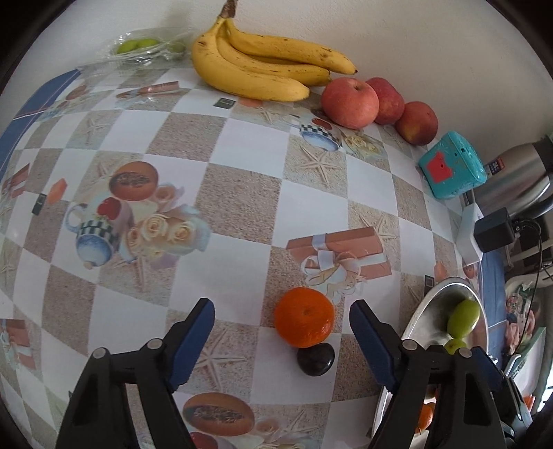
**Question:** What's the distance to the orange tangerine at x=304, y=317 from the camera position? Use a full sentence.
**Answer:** In camera coordinates, the orange tangerine at x=304, y=317 has a depth of 5 inches.

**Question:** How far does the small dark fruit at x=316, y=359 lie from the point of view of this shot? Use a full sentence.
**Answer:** The small dark fruit at x=316, y=359 appears at a camera distance of 5 inches.

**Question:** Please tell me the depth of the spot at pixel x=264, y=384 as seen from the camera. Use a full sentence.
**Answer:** The camera sees the spot at pixel x=264, y=384 at a depth of 5 inches.

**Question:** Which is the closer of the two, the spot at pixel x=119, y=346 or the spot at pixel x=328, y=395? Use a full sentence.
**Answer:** Depth-wise, of the spot at pixel x=119, y=346 and the spot at pixel x=328, y=395, the nearer is the spot at pixel x=119, y=346.

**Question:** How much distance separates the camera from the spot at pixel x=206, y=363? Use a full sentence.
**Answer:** The z-distance from the camera to the spot at pixel x=206, y=363 is 5 inches.

